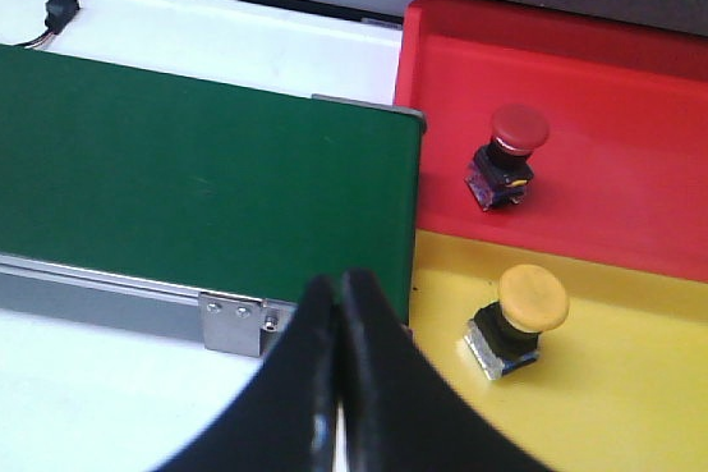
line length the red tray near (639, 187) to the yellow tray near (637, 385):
16 centimetres
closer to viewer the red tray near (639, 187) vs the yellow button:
the yellow button
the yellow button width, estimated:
4 centimetres
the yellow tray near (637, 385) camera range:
39 centimetres
